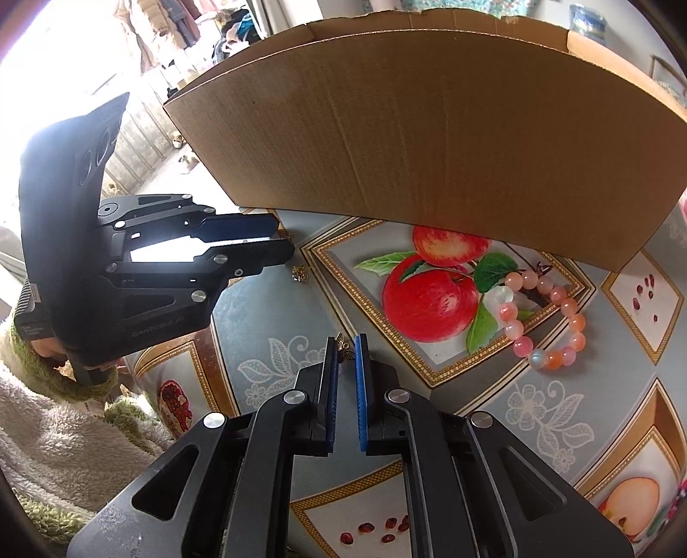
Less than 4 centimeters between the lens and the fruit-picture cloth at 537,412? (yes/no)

No

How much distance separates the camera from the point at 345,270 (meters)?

0.151 meters

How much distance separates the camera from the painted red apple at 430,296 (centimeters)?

13.1 centimeters

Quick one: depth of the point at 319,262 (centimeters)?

15.8 centimeters

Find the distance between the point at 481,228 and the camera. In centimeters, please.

13.2 centimeters

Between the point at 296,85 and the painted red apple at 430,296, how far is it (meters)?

0.118 meters

